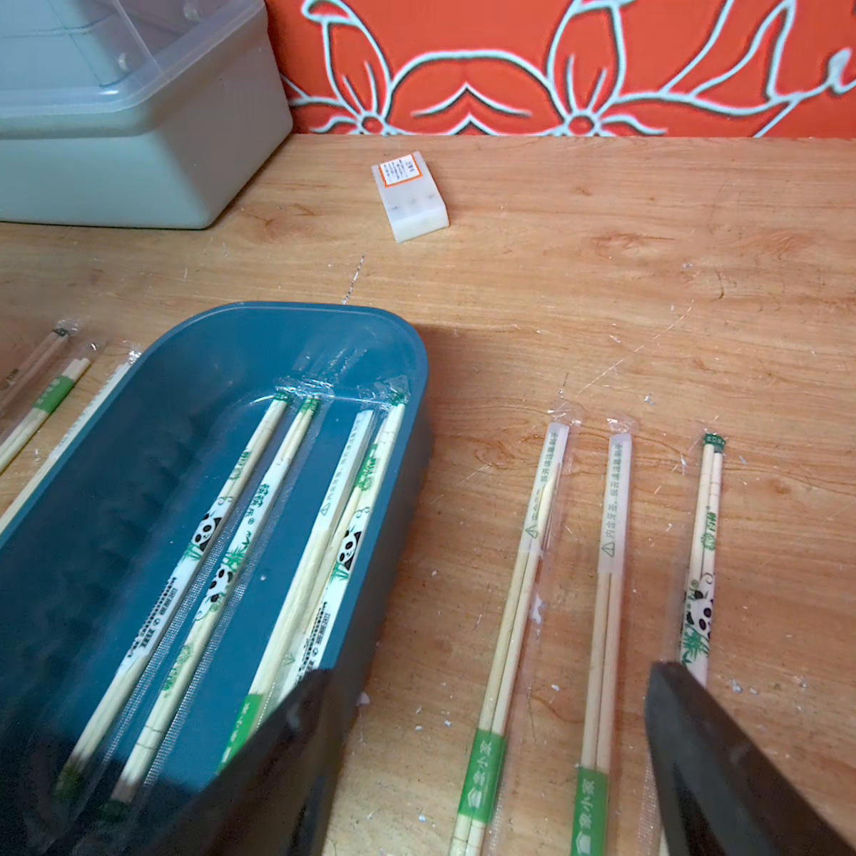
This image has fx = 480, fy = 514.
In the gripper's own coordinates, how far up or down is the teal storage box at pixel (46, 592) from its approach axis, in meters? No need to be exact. down by 0.08 m
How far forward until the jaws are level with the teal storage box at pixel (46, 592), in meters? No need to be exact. 0.10 m
